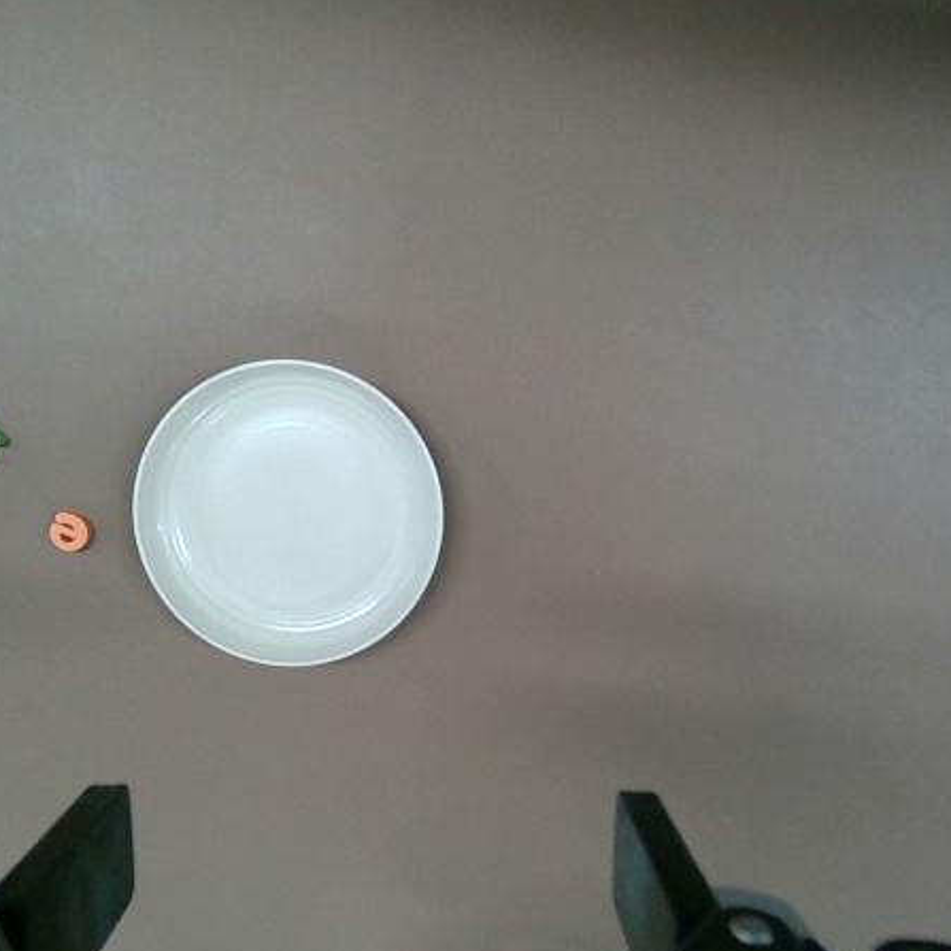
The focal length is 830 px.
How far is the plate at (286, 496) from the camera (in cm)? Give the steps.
Actual size ≈ 19.6 cm
Opposite edges: (135, 512), (441, 512)
Size in the image = 441 - 135 = 306 px
Depth = focal length · actual size / size in the image = 830 · 19.6 / 306 = 53.2 cm
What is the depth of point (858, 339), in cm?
52.8
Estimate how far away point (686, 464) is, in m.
0.542
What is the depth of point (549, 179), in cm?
51.5
